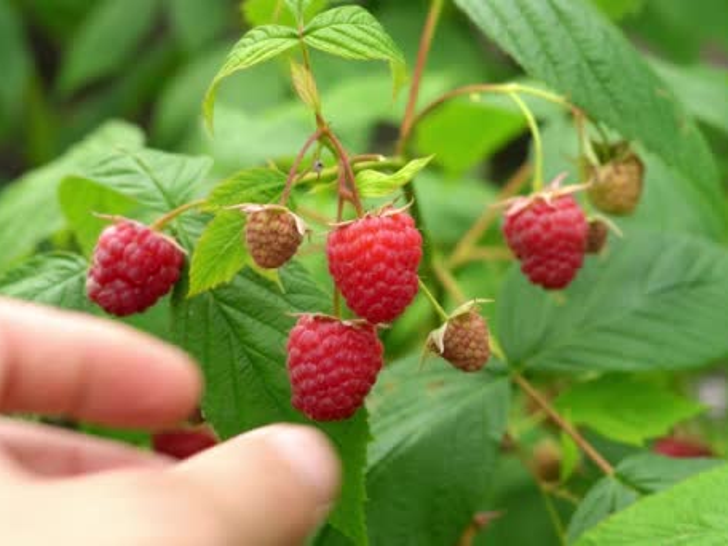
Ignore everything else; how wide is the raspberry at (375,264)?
0.017 m
